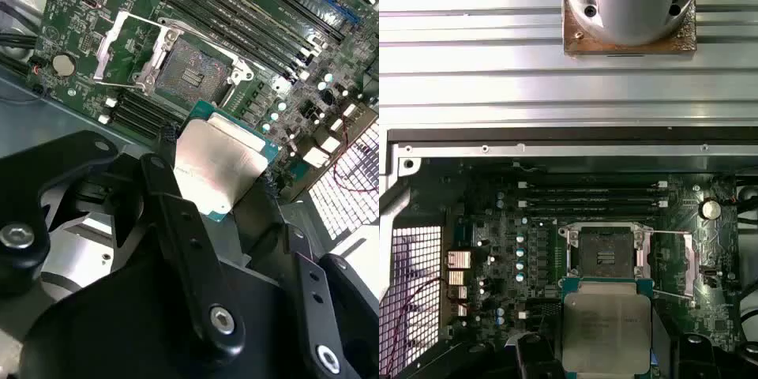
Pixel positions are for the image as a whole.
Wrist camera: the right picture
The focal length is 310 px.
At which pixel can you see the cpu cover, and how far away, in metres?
[672, 265], 0.329 metres

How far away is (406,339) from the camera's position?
257mm

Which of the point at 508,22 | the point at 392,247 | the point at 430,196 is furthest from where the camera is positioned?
the point at 508,22

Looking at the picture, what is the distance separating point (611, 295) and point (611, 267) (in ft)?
0.609

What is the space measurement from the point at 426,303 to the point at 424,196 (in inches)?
4.17

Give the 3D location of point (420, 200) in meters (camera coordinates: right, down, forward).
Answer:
(-0.112, 0.009, 0.244)

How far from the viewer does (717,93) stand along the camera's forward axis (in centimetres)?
36.1

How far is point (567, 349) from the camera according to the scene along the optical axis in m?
0.151

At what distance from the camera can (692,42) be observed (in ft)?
1.174

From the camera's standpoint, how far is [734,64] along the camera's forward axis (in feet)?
1.187

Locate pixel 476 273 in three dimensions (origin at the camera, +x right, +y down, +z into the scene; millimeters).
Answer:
(-99, 91, 344)

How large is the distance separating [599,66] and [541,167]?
14.7cm

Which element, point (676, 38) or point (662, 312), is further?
point (676, 38)

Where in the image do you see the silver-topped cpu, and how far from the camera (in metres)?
(605, 336), 0.149 metres

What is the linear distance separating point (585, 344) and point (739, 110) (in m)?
0.328

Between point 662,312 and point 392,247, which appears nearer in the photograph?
point 662,312

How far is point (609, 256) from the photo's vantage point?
0.333 meters

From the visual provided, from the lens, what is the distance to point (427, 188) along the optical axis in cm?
24.5

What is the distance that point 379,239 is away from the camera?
0.721ft
